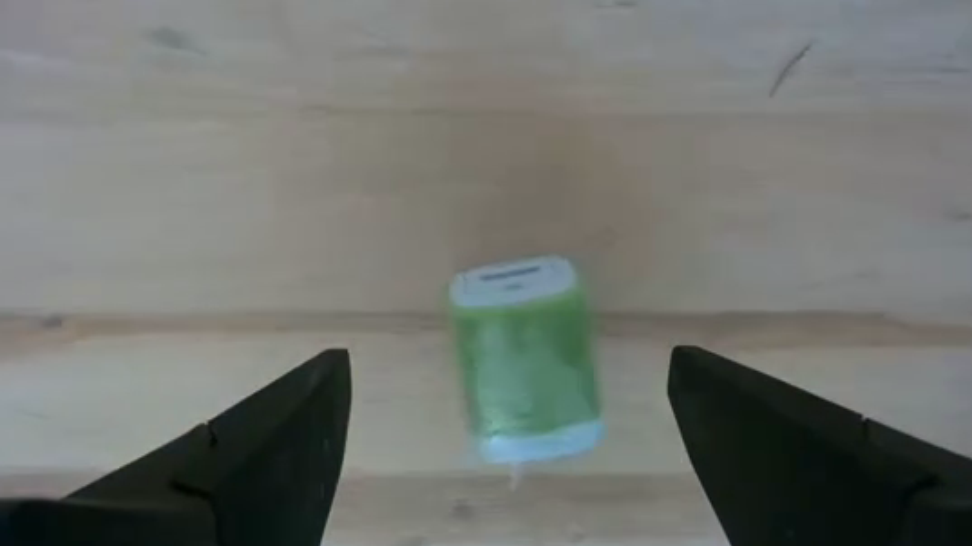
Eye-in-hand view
Determine the axial distance between the fingertips and the small green block.
1.7 cm

What's the horizontal offset of the small green block from the tool tip in this view?
Right: 0.6 cm

